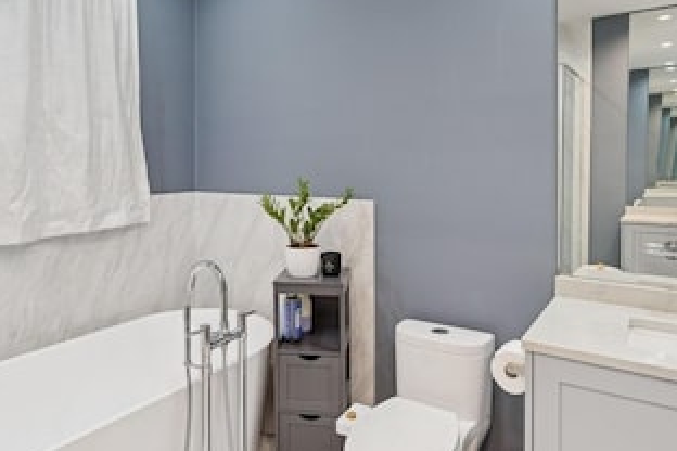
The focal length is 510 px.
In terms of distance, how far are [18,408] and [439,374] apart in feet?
5.49

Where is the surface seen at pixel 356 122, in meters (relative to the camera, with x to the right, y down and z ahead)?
(0.09, -0.51, 2.40)

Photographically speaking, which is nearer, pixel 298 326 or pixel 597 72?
pixel 597 72

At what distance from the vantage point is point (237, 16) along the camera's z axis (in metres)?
2.74

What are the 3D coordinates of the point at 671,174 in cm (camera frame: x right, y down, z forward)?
(121, -20, 184)

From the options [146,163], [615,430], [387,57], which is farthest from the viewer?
[146,163]

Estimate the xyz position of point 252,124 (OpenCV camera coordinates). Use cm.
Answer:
(-47, -57, 276)

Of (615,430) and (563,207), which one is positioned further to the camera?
(563,207)

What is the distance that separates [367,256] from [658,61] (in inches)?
55.6

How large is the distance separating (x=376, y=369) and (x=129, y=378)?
1.16 metres

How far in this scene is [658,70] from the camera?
5.94 feet

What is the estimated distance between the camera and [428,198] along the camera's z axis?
2.26 metres

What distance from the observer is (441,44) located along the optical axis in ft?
6.99

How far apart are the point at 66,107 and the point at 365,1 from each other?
146 centimetres

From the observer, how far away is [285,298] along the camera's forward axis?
2.39 m

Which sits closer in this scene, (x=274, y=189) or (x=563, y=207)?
(x=563, y=207)

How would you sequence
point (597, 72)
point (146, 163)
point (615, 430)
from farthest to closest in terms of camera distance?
point (146, 163) > point (597, 72) > point (615, 430)

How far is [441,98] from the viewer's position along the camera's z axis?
2165mm

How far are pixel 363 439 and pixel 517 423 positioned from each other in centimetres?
76

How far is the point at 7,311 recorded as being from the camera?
2.19m

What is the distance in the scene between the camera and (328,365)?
2.25m

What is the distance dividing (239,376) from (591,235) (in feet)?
4.82

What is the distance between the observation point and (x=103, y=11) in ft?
7.63
